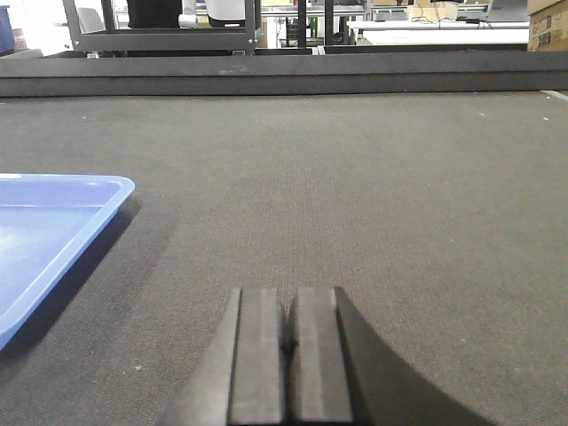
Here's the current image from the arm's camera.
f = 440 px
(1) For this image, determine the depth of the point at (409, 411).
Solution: 66 mm
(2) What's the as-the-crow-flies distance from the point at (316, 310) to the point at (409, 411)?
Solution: 37 mm
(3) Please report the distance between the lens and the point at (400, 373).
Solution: 78 mm
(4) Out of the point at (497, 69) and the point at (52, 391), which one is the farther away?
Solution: The point at (497, 69)
